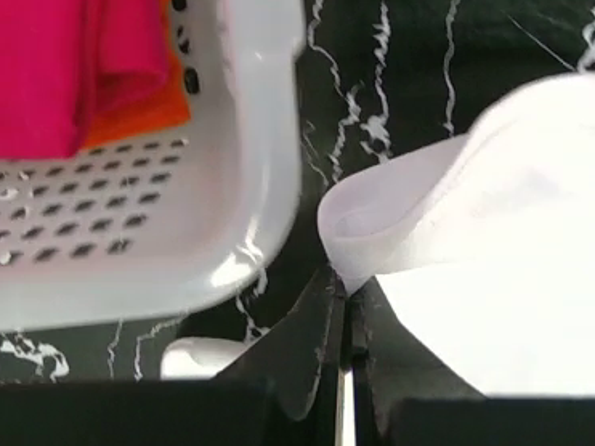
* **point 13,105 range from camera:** 0.202 metres
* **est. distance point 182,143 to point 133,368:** 0.114 metres
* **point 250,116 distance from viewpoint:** 0.149 metres
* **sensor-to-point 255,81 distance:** 0.146 metres
